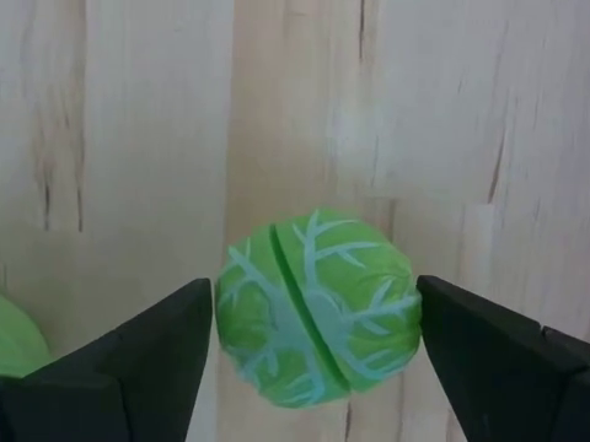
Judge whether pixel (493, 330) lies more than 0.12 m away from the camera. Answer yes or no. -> No.
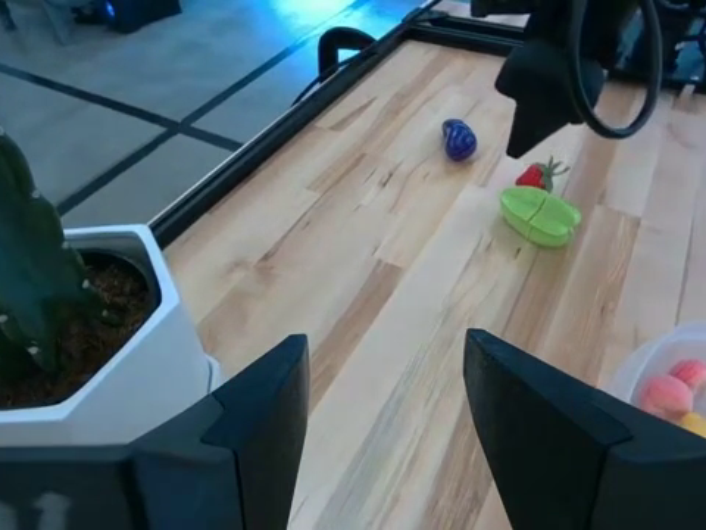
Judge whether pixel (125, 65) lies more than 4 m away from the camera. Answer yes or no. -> No.
